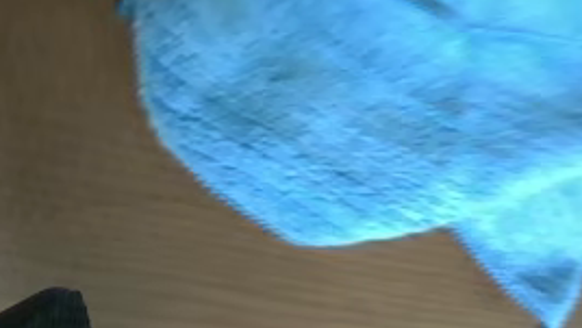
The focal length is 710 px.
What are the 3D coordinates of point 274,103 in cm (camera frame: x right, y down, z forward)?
(-0.5, -2.0, 22.9)

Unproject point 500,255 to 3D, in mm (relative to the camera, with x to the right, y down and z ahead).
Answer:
(89, 39, 296)

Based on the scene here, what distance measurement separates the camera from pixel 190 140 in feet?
0.708

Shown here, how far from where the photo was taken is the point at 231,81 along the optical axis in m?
0.222

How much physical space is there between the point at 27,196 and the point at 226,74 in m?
0.065

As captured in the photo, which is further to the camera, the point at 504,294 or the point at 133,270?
the point at 504,294

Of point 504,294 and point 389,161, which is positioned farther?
point 504,294

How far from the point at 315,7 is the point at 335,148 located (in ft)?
0.160

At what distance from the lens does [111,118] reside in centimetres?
22.2

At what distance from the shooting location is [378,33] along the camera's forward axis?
25.1 centimetres

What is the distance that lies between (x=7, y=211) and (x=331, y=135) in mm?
97

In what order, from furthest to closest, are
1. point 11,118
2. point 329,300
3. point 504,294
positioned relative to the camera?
point 504,294
point 329,300
point 11,118

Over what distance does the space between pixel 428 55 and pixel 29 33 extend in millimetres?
136

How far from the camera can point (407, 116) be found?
254mm

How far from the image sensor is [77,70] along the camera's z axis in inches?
8.50

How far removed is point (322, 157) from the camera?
0.770 ft

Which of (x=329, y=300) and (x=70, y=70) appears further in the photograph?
(x=329, y=300)

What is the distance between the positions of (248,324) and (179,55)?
0.326ft

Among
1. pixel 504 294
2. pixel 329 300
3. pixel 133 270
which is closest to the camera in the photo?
pixel 133 270

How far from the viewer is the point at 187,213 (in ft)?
0.779

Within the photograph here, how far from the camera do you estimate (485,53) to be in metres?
0.275

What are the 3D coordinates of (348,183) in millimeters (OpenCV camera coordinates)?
(20, 6, 237)

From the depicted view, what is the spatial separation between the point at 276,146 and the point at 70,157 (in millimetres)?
60
